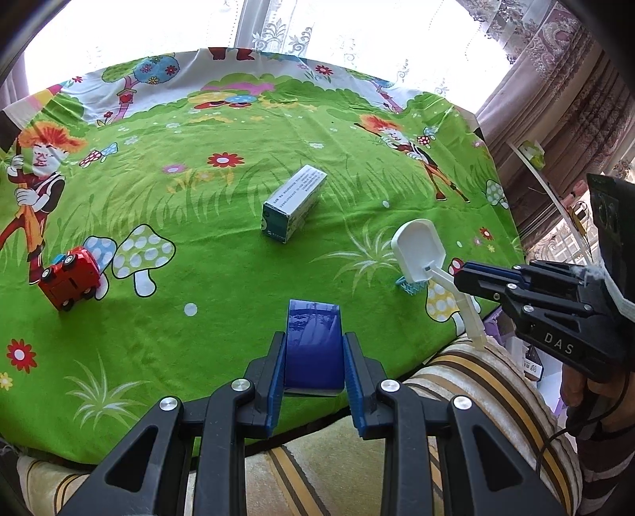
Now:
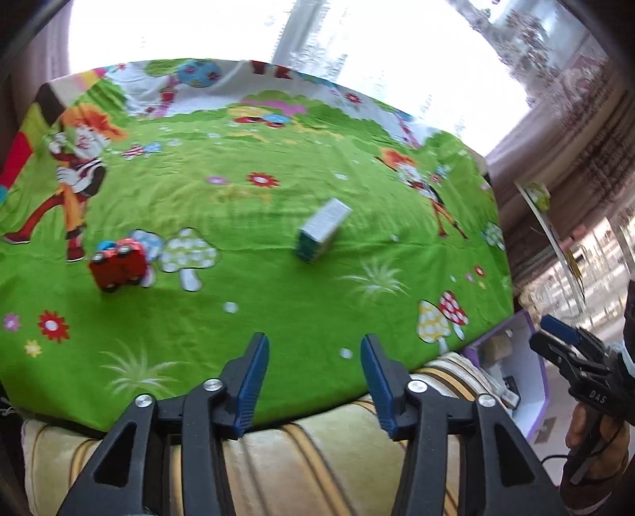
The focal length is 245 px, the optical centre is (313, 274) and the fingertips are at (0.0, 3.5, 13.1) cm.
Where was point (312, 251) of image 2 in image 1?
[283, 227]
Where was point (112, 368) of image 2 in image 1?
[77, 394]
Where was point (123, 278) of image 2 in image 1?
[76, 293]
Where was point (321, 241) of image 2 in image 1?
[292, 214]
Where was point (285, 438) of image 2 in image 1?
[266, 462]
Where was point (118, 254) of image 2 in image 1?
[64, 267]
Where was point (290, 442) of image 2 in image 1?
[272, 465]
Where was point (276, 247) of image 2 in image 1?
[242, 230]
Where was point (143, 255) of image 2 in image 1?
[92, 264]
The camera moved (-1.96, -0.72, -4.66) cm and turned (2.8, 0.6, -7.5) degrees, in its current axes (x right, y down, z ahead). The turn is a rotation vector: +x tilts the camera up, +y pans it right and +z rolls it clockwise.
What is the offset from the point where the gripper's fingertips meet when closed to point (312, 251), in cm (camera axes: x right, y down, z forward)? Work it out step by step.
In image 1: (283, 227)
Lens distortion: small
Corrected for the turn = (283, 227) rotated by (-2.8, -0.6, 7.5) degrees = (286, 236)
Parallax in x = 286 - 312 = -26 px
Pixels from centre = 286 - 313 = -27 px
Depth = (focal length * move right - pixels from centre * move ahead) / parallax = (245 * (-1.96) - (-27) * (-4.66)) / (-26) = (-480.2 - 125.82) / (-26) = -606.02 / (-26) = 23.3 cm
Right of the camera = (x - centre x) * depth / focal length = (312 - 313) * 23.3 / 245 = -0.1 cm
Down from the camera = (y - centre y) * depth / focal length = (251 - 274) * 23.3 / 245 = -2.2 cm
From the fingertips = (right, down, depth) - fingertips = (-0.1, -2.2, 23.3) - (0.0, 3.5, 13.1) = (-0.1, -5.7, 10.2) cm
Would closing now pinch that exact spot? no
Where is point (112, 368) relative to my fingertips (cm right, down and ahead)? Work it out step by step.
In image 1: (77, 394)
Lens distortion: too large to triangulate
Estimated depth ≈ 13.7 cm
Right of the camera ≈ -16.2 cm
Down from the camera ≈ 7.6 cm
From the fingertips = (right, down, depth) - fingertips = (-16.2, 7.6, 13.7) - (0.0, 3.5, 13.1) = (-16.2, 4.1, 0.6) cm
Would closing now pinch that exact spot? no
